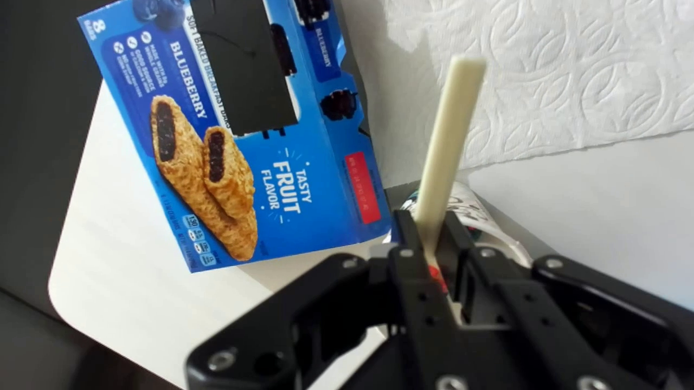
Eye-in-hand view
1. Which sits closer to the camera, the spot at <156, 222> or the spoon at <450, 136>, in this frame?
It's the spoon at <450, 136>.
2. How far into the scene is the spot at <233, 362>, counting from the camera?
3.2 inches.
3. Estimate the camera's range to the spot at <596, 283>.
4.4 inches.
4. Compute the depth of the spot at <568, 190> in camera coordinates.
Roughly 11.3 inches from the viewpoint.
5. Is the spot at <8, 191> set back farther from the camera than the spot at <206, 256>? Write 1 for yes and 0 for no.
1
